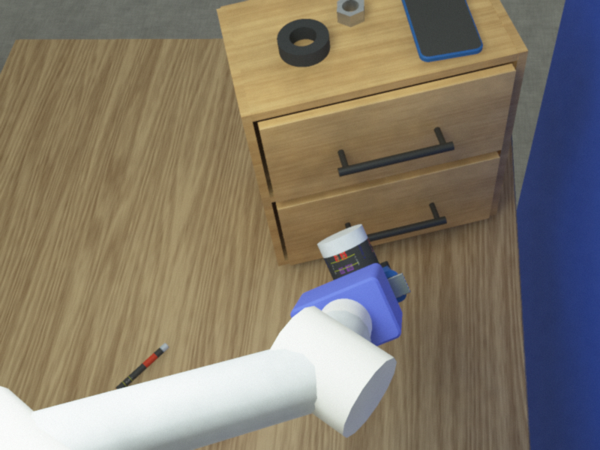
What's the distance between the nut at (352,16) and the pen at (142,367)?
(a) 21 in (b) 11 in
(a) 21 in
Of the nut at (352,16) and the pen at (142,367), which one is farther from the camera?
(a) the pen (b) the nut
(a) the pen
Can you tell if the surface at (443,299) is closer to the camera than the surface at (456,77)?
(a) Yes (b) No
(b) No
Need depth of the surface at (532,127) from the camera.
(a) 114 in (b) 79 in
(b) 79 in
